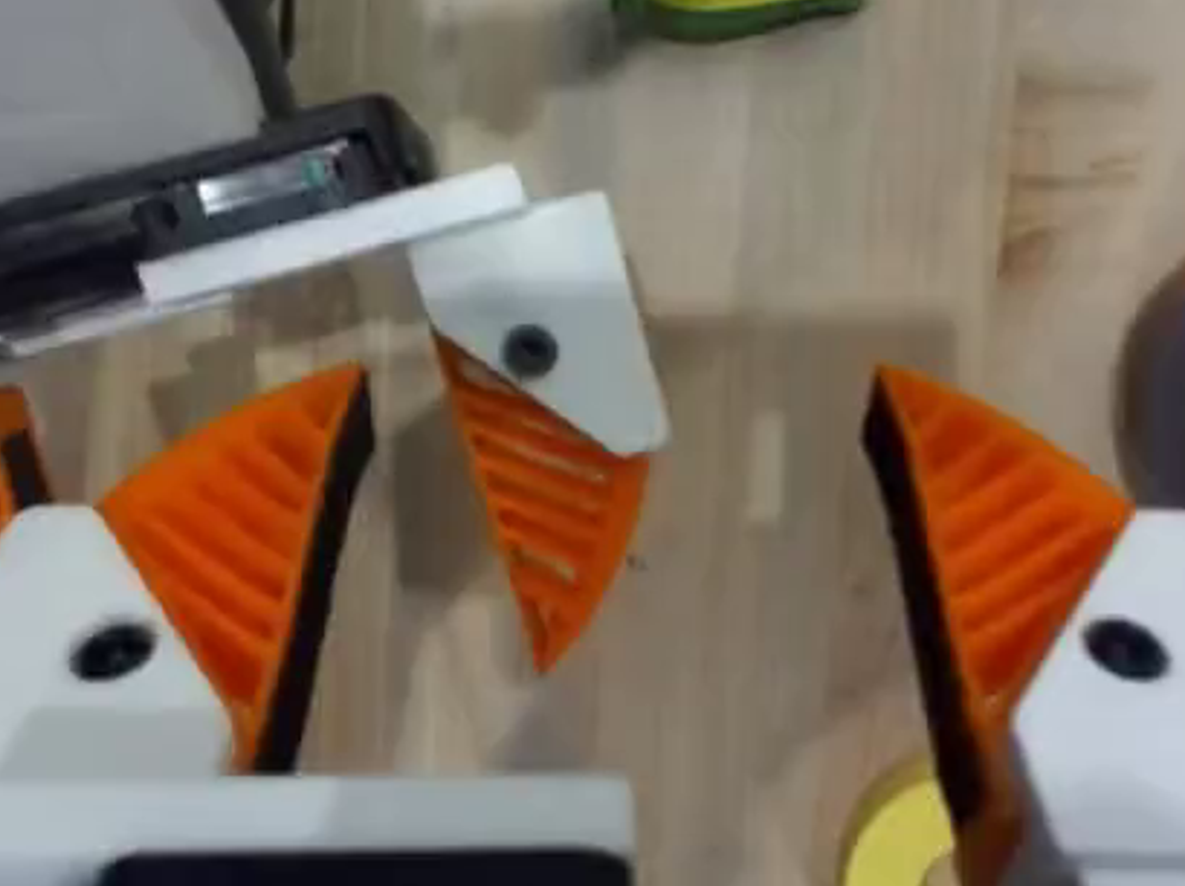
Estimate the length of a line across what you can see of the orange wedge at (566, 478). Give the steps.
Physical size ~ 3.4 cm
Opposite edges: (486, 506), (637, 455)
Size in the image = sqrt((637 - 486)**2 + (506 - 455)**2) = 159 px
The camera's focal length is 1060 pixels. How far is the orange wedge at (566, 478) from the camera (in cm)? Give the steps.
Distance = focal length * physical size / size in the image = 1060 * 3.4 / 159 = 22.7 cm
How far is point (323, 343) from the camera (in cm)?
39.0
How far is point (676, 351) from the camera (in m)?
0.38
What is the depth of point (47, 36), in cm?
16.4
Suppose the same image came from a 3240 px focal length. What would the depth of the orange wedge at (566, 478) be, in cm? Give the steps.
Distance = focal length * physical size / size in the image = 3240 * 3.4 / 159 = 69.3 cm
